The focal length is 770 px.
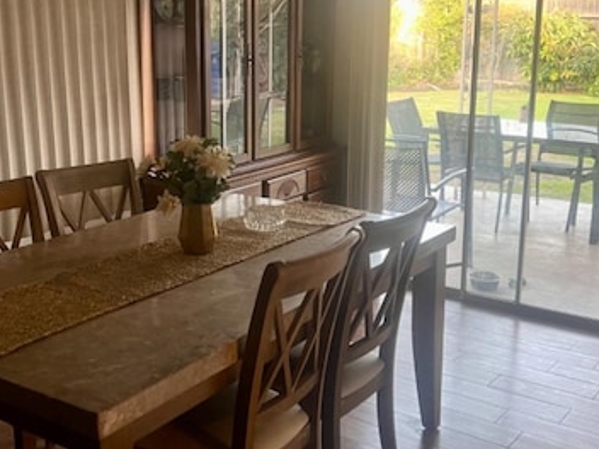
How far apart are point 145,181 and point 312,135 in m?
1.23

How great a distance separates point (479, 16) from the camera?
4.01m

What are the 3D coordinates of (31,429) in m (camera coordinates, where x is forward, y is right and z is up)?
(1.54, -0.55, -0.42)

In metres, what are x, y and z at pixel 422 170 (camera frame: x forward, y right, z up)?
(4.40, 0.69, 0.30)

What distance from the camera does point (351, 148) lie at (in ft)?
14.7

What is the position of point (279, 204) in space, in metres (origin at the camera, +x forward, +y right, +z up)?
(2.91, -0.08, 0.07)

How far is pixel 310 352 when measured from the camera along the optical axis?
1965mm

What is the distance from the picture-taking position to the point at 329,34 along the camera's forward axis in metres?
4.33

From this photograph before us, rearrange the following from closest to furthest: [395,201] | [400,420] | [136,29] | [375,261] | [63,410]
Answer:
[63,410]
[375,261]
[400,420]
[136,29]
[395,201]

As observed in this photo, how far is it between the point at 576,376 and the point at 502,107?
1434 mm

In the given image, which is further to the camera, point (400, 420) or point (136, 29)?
point (136, 29)

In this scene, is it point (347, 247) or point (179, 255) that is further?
point (179, 255)

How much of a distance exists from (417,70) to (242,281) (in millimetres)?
2484

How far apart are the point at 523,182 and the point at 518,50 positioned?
682 mm

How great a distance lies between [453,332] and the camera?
3851 mm

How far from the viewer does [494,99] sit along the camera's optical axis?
4.08 metres

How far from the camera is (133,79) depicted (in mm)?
3552

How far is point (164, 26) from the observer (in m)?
3.52

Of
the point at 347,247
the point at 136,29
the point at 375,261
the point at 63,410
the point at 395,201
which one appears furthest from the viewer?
the point at 395,201

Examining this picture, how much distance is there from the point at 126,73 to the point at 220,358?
215 cm

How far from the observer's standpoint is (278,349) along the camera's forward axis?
1.81 meters

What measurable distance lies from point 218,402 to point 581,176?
265 cm

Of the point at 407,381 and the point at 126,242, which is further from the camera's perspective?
the point at 407,381
